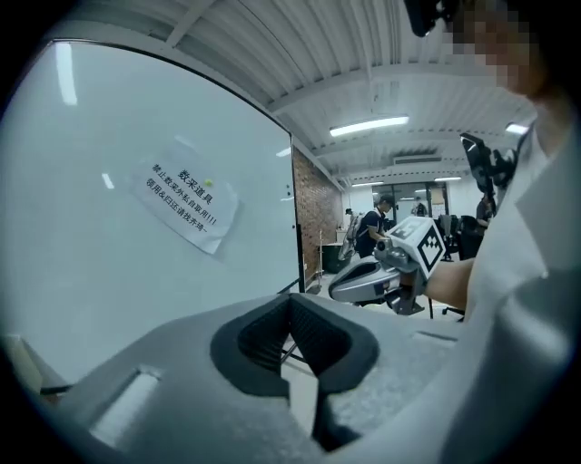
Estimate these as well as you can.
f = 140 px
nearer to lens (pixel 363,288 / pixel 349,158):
pixel 363,288
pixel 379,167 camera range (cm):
328
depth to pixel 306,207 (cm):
233
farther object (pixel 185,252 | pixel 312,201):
pixel 312,201
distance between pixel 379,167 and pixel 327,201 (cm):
191
